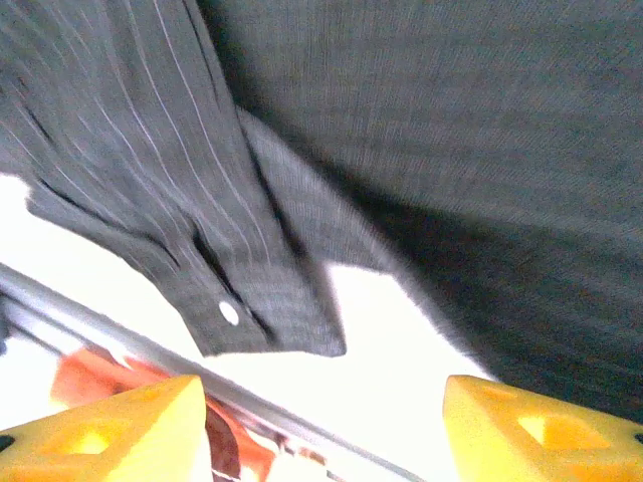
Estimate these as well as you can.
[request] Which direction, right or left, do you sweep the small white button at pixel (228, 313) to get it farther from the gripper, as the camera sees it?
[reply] Left
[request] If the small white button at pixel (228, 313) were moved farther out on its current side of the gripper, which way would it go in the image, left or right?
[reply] Left
